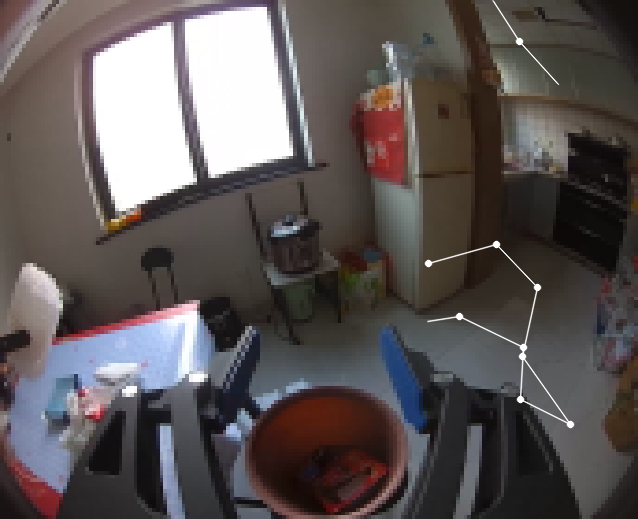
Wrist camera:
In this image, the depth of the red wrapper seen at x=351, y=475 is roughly 1.2 ft.
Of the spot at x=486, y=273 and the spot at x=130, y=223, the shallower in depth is the spot at x=130, y=223.
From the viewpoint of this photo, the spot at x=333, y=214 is 5.5 ft away.
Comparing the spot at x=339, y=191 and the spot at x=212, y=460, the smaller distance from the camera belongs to the spot at x=212, y=460.
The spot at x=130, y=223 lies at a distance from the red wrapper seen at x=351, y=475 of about 5.2 ft.
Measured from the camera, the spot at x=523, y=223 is 6.5 ft away.
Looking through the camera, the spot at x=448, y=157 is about 3.6 ft away.
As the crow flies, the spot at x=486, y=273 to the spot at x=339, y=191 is 4.3 ft.
